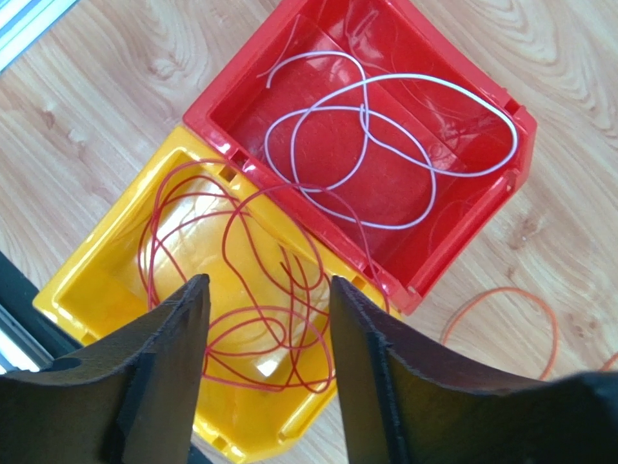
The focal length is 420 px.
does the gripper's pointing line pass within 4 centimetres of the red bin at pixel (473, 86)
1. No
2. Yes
1.
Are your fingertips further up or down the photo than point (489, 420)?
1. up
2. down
1.
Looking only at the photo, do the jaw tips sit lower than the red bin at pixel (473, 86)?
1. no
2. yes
2.
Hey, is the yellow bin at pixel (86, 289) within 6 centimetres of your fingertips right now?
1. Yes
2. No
2.
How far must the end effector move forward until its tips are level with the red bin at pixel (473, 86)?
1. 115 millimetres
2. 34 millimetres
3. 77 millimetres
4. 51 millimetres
1.
